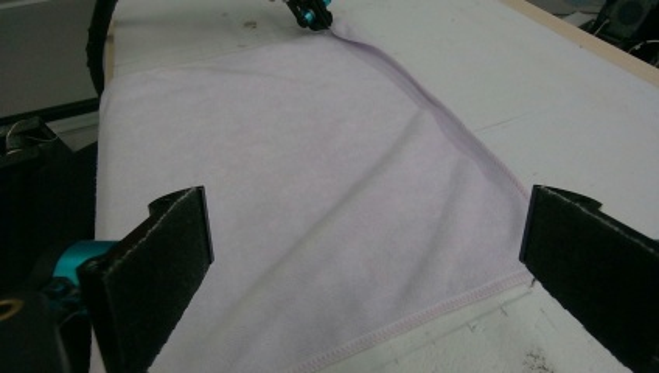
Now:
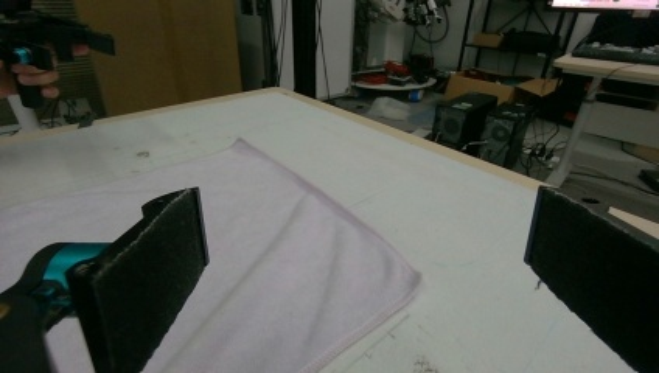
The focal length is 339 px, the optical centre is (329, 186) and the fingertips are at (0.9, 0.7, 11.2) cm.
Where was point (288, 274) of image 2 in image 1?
[392, 205]
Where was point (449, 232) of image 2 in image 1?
[610, 191]
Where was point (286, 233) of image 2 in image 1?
[396, 153]
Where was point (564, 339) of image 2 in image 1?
out of view
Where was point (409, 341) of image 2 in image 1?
[525, 324]
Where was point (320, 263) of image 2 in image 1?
[432, 200]
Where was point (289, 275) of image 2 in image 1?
[394, 207]
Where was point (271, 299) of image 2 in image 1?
[370, 231]
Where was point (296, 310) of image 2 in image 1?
[396, 251]
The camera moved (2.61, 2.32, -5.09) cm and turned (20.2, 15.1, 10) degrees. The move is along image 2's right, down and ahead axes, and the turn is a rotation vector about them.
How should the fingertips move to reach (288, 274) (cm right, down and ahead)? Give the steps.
Match in image 1: (392, 205)
Lens distortion: small
Corrected for the turn = (392, 205) rotated by (-20.2, -15.1, -10) degrees = (316, 327)
Shift in y = 327 - 274 = 53 px
Pixels from centre = 327 - 186 = 141 px
Depth = (focal length * move down - pixels from centre * move ahead) / shift = (339 * 2.32 - 141 * (-5.09)) / 53 = (786.48 - (-717.69)) / 53 = 1504.17 / 53 = 28.4 cm
Right of the camera = (x - centre x) * depth / focal length = (288 - 329) * 28.4 / 339 = -3.4 cm
Down from the camera = (y - centre y) * depth / focal length = (274 - 186) * 28.4 / 339 = 7.4 cm
Offset = (right, down, depth) - fingertips = (-3.4, 7.4, 28.4) - (0.9, 0.7, 11.2) = (-4.3, 6.7, 17.2) cm
Between the fingers? no
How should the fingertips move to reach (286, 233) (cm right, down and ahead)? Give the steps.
Match in image 1: (396, 153)
Lens distortion: small
Corrected for the turn = (396, 153) rotated by (-20.2, -15.1, -10) degrees = (310, 271)
Shift in y = 271 - 233 = 38 px
Pixels from centre = 271 - 186 = 85 px
Depth = (focal length * move down - pixels from centre * move ahead) / shift = (339 * 2.32 - 85 * (-5.09)) / 38 = (786.48 - (-432.65)) / 38 = 1219.13 / 38 = 32.1 cm
Right of the camera = (x - centre x) * depth / focal length = (286 - 329) * 32.1 / 339 = -4.1 cm
Down from the camera = (y - centre y) * depth / focal length = (233 - 186) * 32.1 / 339 = 4.5 cm
Offset = (right, down, depth) - fingertips = (-4.1, 4.5, 32.1) - (0.9, 0.7, 11.2) = (-5.0, 3.8, 20.9) cm
Between the fingers? no
